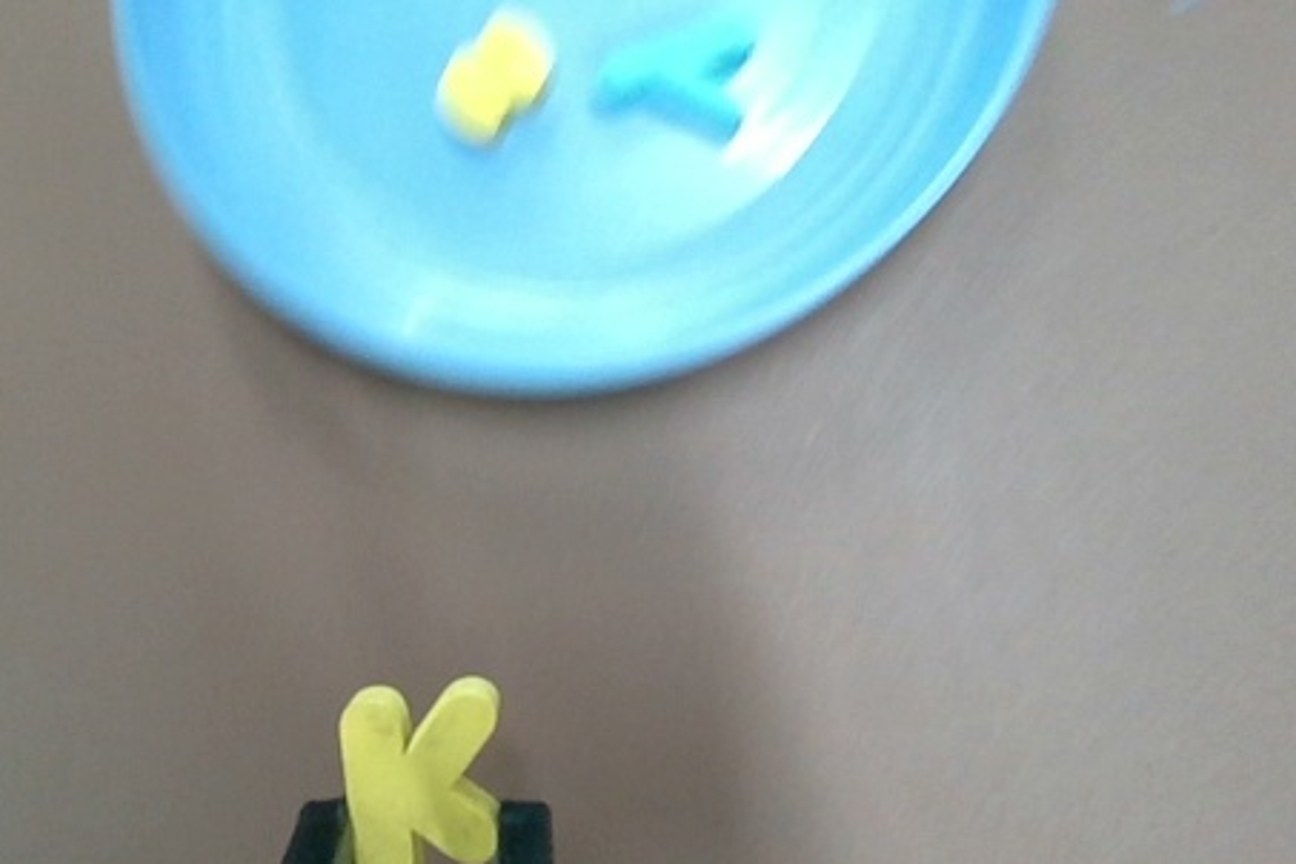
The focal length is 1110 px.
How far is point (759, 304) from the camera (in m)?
0.213
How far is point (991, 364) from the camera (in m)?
0.228
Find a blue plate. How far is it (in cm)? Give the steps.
Pixel: (253, 233)
Edges: (121, 72), (1025, 72)
Apparent span = 1025 - 121 = 904 px
Physical span ~ 18.5 cm
Distance = focal length * physical span / apparent span = 1110 * 18.5 / 904 = 22.7 cm
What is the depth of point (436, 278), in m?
0.238
